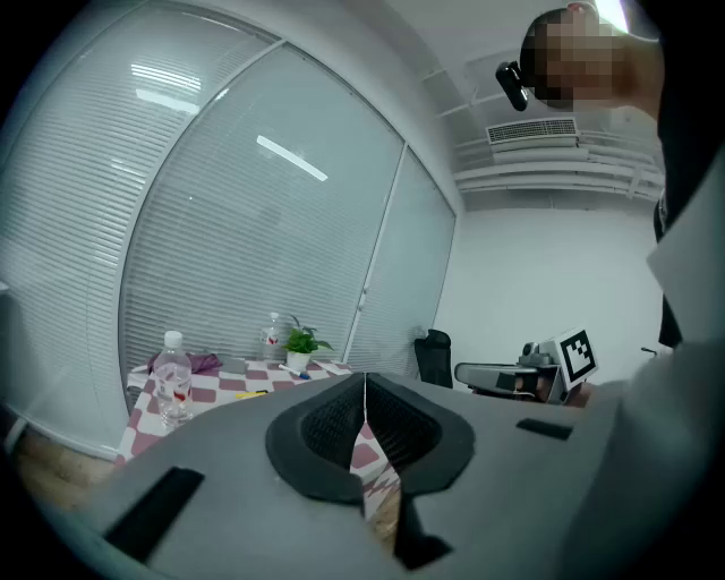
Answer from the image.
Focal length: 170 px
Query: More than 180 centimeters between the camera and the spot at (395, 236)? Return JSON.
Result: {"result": false}
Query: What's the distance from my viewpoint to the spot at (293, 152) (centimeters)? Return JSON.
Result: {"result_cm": 63.7}
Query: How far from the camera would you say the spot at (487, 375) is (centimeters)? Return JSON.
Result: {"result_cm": 18.2}
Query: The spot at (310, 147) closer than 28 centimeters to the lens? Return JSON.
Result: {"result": false}
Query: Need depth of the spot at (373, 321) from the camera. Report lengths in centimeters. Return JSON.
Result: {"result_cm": 113.5}
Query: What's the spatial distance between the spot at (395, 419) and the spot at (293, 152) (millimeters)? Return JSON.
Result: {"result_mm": 965}
